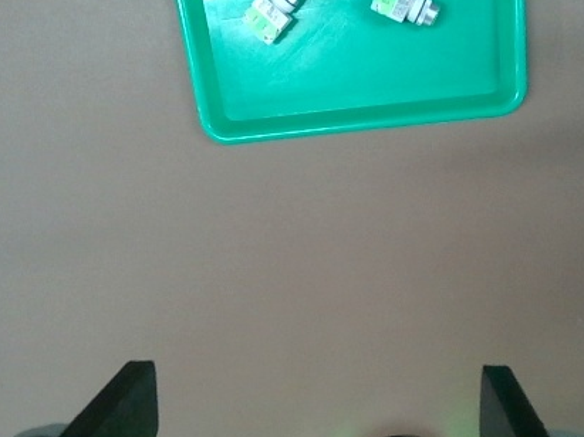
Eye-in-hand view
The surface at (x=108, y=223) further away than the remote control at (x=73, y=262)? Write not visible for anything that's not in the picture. not visible
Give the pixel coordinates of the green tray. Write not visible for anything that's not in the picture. (x=350, y=57)
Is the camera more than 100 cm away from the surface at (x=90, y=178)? no
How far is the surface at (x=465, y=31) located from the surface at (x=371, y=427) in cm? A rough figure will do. 51 cm
